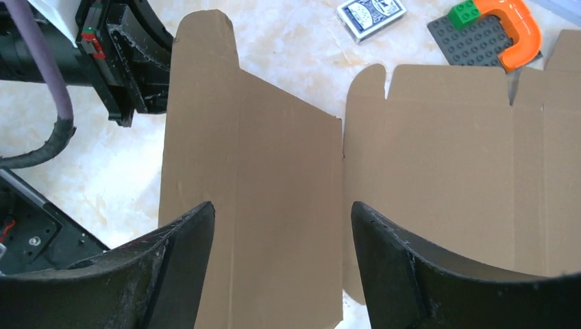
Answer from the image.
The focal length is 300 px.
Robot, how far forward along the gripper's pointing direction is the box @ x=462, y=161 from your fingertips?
For the fingertips to be even with the box @ x=462, y=161, the arm must advance 20.5 cm.
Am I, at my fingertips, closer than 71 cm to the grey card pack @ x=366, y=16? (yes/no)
yes
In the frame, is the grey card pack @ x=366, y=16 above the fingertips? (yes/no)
Yes.
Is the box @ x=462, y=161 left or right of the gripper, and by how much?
To be in line with the box @ x=462, y=161, the fingertips should slide 25.9 cm right.
